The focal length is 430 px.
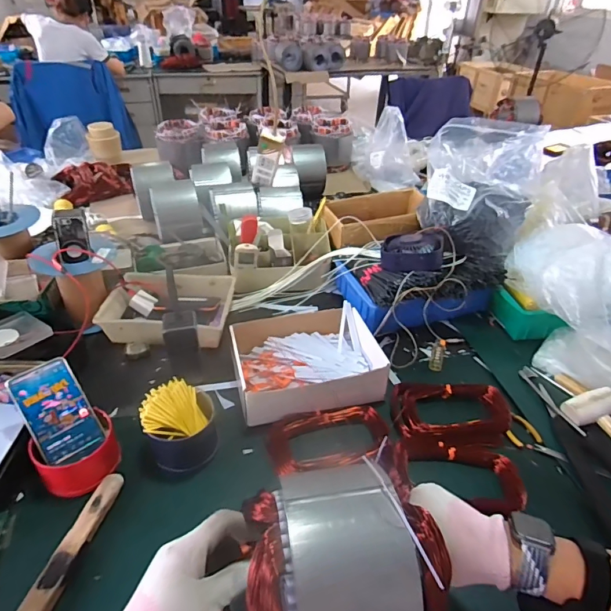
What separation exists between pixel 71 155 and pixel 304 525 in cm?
159.5

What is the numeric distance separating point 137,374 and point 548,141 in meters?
2.31

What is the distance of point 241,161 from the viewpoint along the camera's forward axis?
1.35 metres

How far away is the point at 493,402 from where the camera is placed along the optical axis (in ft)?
2.36

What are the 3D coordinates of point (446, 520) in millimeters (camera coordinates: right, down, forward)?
(132, 202, 403)

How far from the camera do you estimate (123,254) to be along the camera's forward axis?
0.97m

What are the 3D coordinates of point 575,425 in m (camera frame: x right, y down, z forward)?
(0.435, 0.193, 0.691)

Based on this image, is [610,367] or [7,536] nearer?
[7,536]

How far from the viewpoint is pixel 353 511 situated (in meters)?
0.37

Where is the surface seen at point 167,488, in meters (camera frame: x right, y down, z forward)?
(-0.196, 0.260, 0.605)

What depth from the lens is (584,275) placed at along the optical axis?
724 mm

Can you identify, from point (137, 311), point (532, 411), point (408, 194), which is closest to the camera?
point (532, 411)

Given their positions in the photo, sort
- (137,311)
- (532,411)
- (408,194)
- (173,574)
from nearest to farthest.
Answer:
(173,574), (532,411), (137,311), (408,194)

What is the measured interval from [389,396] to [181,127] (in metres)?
1.20

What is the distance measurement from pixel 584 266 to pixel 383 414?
430mm

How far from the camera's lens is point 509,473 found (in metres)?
0.62

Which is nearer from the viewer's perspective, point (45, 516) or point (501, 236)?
point (45, 516)

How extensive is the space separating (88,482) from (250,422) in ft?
0.77

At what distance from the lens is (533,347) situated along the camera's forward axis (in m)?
0.85

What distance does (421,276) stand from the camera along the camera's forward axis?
2.683 ft

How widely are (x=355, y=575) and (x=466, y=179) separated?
0.81m

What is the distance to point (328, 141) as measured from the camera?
1.53m
